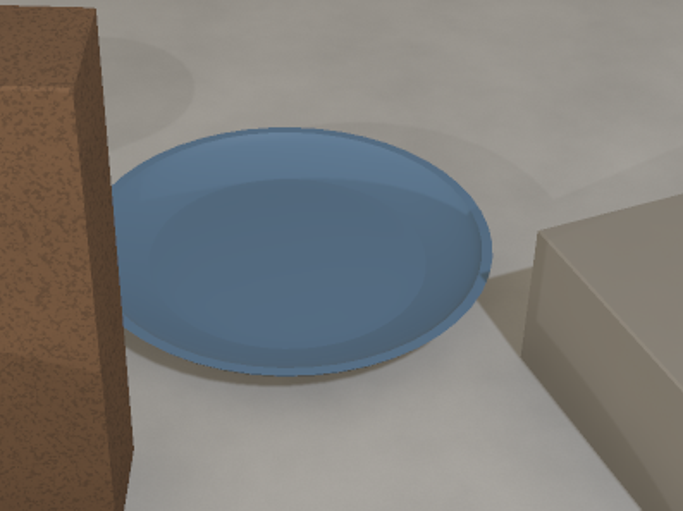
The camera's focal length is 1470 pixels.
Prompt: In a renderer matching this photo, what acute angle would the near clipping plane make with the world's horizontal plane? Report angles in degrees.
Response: 52

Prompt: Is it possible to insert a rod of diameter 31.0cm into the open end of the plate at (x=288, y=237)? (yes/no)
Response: No

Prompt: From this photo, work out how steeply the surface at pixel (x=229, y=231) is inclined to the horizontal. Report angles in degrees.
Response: 0

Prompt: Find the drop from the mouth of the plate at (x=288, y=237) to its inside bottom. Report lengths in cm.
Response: 1.0

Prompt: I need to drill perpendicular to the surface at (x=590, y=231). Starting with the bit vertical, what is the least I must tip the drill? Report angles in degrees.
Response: 0

